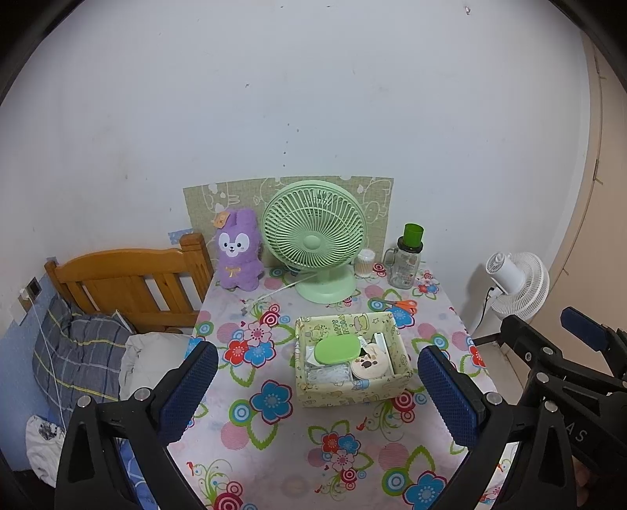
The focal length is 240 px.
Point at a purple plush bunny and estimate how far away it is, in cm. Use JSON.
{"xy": [240, 266], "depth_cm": 63.1}
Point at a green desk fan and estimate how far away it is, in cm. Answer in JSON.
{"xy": [312, 224], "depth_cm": 44.5}
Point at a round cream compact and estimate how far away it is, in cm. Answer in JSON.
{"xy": [371, 365], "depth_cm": 42.1}
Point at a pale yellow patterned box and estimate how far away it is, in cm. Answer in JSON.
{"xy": [312, 330], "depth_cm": 48.3}
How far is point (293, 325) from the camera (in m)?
0.577
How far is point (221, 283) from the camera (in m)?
0.669
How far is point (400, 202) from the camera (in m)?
0.668
